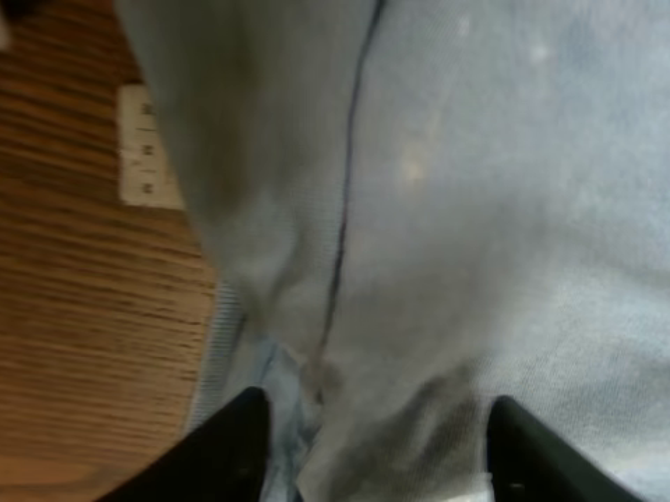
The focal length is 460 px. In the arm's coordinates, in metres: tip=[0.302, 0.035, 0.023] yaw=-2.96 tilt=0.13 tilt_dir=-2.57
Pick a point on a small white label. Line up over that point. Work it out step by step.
Small white label: at (148, 187)
Going straight down, the gripper lands at: (369, 362)
Gap right in the picture ≈ -0.049 m
Gap up in the picture ≈ 0.041 m
Picture right, in the arm's axes = (cos(yaw), sin(yaw)) = (cos(-2.96), sin(-2.96)) = (-0.984, -0.181)
Picture up, in the arm's axes = (-sin(yaw), cos(yaw)) = (0.181, -0.984)
Move = gap right × picture right + gap up × picture up = -0.049 × (-0.984, -0.181) + 0.041 × (0.181, -0.984) = (0.056, -0.031) m
New position = tip + move = (0.302, 0.035) + (0.056, -0.031) = (0.358, 0.004) m
Length of the move = √(0.056² + (-0.031)²) = 0.064 m
Lined up to begin with (within 0.02 m)? 0.064 ≥ 0.02, so no
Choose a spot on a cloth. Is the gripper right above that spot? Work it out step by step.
Cloth: at (505, 180)
Going straight down, the gripper lands at: (369, 362)
Gap right in the picture ≈ 0.031 m
Gap up in the picture ≈ 0.044 m
Picture right, in the arm's axes = (cos(yaw), sin(yaw)) = (cos(-2.96), sin(-2.96)) = (-0.984, -0.181)
Picture up, in the arm's axes = (-sin(yaw), cos(yaw)) = (0.181, -0.984)
Move = gap right × picture right + gap up × picture up = 0.031 × (-0.984, -0.181) + 0.044 × (0.181, -0.984) = (-0.023, -0.049) m
New position = tip + move = (0.302, 0.035) + (-0.023, -0.049) = (0.279, -0.014) m
Length of the move = √((-0.023)² + (-0.049)²) = 0.054 m
Lined up (within 0.02 m)? 0.054 ≥ 0.02, so no
